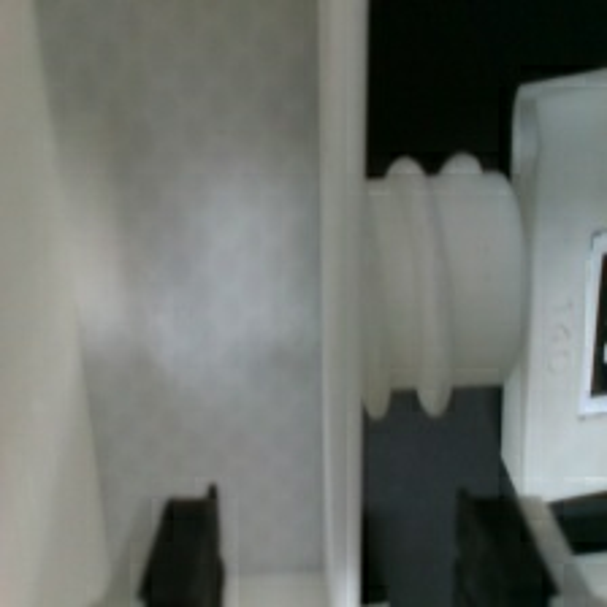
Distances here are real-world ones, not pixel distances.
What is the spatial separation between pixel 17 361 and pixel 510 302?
0.281 ft

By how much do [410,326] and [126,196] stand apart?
0.219 ft

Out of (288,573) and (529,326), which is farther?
(288,573)

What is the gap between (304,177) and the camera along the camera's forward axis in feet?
0.32

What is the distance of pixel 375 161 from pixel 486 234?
0.04 m

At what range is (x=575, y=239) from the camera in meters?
0.09

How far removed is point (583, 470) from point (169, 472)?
0.334ft

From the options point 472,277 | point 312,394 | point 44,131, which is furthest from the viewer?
point 312,394

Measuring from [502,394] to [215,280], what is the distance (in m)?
0.07

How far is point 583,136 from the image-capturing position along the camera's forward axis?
0.09 meters

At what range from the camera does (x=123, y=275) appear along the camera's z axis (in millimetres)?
100

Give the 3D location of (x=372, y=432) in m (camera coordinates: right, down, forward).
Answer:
(0.017, 0.020, 0.112)

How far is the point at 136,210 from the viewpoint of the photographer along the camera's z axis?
9.7cm

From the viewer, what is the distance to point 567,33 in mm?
92

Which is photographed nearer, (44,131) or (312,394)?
(44,131)

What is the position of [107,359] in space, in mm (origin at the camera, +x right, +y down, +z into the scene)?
(-49, 8, 104)

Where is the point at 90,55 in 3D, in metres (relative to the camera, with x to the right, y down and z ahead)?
(-0.046, -0.029, 0.091)

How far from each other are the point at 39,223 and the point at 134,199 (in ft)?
0.06

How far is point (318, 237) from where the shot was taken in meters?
0.10

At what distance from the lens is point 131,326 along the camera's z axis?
10.3 cm

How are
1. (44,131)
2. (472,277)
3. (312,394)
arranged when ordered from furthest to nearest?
1. (312,394)
2. (44,131)
3. (472,277)

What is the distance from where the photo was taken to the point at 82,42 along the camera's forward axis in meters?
0.09
